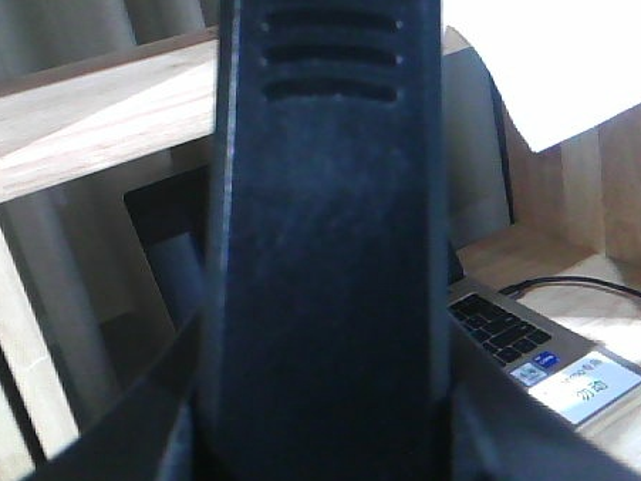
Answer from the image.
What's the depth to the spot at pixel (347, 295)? 3.5 in
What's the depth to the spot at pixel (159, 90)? 15.2 in
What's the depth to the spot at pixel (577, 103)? 15.5 in
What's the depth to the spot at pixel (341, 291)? 3.5 in
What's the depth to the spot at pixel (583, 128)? 15.5 in
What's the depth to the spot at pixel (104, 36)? 25.8 in
